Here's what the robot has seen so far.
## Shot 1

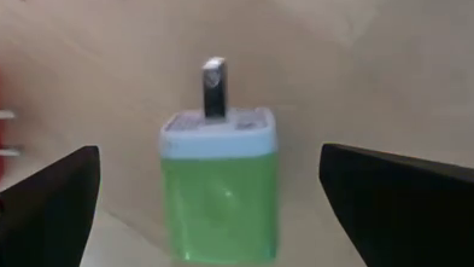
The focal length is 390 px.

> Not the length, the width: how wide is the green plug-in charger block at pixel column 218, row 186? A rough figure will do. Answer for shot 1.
Probably around 31 millimeters.
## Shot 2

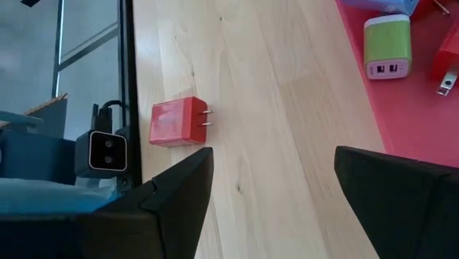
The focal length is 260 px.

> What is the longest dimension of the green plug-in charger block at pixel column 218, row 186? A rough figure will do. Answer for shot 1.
It measures roughly 62 millimeters.
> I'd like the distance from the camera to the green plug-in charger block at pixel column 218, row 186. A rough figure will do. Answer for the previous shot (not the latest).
It's roughly 105 millimeters from the lens.
